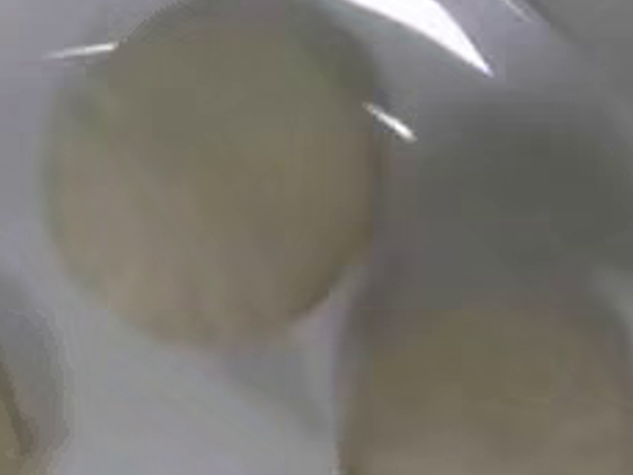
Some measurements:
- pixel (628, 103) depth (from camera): 265 mm
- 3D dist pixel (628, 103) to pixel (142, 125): 138 mm
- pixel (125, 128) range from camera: 239 mm
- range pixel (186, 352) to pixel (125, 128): 60 mm
